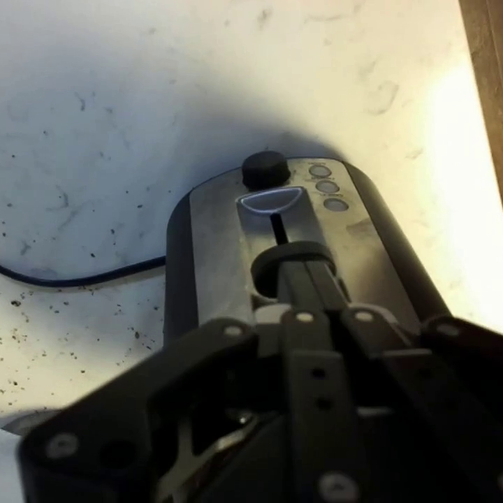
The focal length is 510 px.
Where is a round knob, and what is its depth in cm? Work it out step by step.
Pixel: (266, 170)
Edges: (242, 174), (288, 166)
Size in pixels = √((288 - 242)² + (174 - 166)²) = 47 px
Actual size ≈ 2.8 cm
Depth = focal length · actual size / size in pixels = 510 · 2.8 / 47 = 30.4 cm
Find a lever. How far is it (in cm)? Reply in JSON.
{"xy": [263, 270], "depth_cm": 22.2}
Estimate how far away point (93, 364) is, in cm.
45.1
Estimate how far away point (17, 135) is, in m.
0.333
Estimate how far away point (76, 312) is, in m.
0.418
